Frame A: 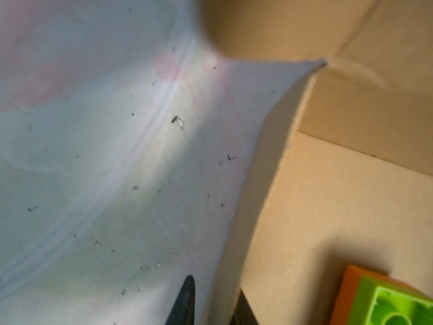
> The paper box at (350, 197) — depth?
Around 4.2 inches.
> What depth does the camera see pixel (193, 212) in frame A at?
That's 4.4 inches.
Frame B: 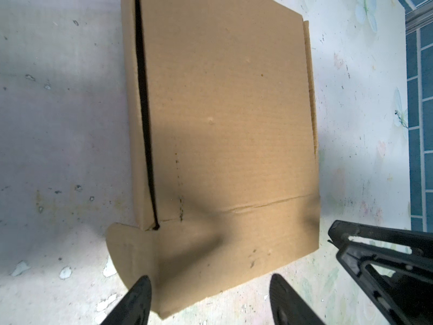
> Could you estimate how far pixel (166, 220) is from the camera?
3.8 inches from the camera.
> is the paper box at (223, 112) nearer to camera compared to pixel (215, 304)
yes
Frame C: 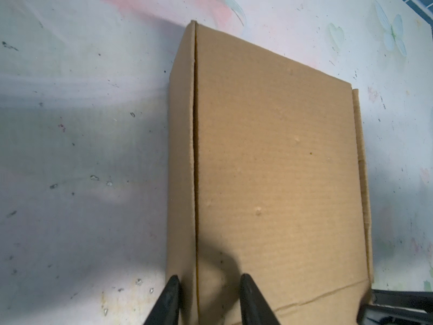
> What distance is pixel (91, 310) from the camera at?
4.0 inches or so.
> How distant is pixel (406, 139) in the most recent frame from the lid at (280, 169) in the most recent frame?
14.6 inches
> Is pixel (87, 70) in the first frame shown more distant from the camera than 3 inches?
yes
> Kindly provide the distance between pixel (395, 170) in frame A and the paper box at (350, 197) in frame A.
Close to 1.1 inches.
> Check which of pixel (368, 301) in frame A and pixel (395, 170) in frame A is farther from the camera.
Looks like pixel (395, 170) in frame A.
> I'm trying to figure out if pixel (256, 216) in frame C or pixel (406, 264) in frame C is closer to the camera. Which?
Pixel (256, 216) in frame C sits closer.
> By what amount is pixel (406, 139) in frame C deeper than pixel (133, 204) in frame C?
Pixel (406, 139) in frame C is 8.6 inches farther back.
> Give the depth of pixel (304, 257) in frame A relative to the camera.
Approximately 4.2 inches.
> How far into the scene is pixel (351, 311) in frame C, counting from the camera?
About 5.1 inches.
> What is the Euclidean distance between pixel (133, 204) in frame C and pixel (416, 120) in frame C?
I'd say 20.2 inches.
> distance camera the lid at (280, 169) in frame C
It's about 4.6 inches away.
